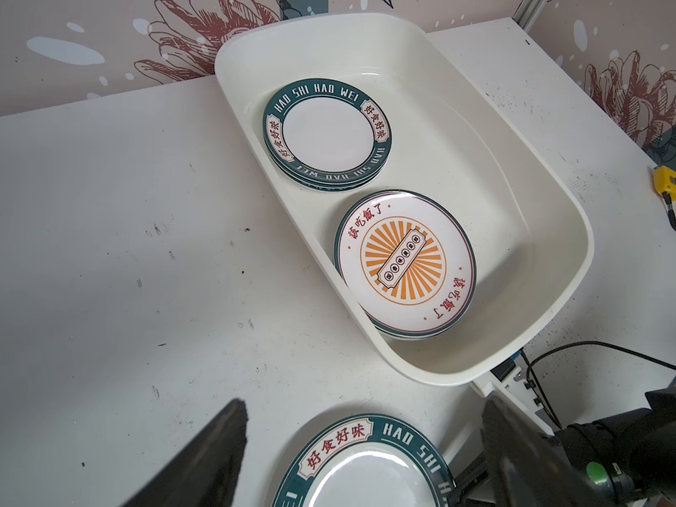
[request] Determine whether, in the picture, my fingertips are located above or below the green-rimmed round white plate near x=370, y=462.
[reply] above
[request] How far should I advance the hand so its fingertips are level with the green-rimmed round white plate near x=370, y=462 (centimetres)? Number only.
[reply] 9.8
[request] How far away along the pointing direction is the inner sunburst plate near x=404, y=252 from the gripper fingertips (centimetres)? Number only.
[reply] 26.4
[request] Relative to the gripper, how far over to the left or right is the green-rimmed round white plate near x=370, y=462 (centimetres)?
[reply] right 0.6
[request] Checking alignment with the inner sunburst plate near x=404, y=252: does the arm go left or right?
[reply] right
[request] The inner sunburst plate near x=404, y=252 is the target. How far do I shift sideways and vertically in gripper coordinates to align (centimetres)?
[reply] right 5.2; down 8.3
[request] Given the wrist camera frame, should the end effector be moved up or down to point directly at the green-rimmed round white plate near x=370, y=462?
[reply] down
